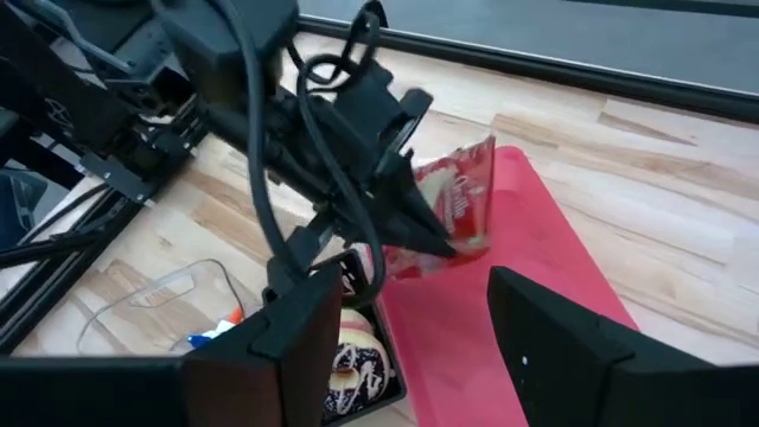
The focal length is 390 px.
(1) Tell me the sideways offset of the chocolate donut at <359, 378> relative to the end effector. Tell me briefly.
Solution: Close to 29 millimeters to the left.
(2) remaining gripper advance to the chocolate donut at <359, 378>? Tell me briefly.
Solution: 170 millimeters along the approach axis.
(3) wrist view, how much up or down to line the jaws with the chocolate donut at <359, 378>? Tell me briefly.
Solution: Moving 199 millimeters down aligns it.
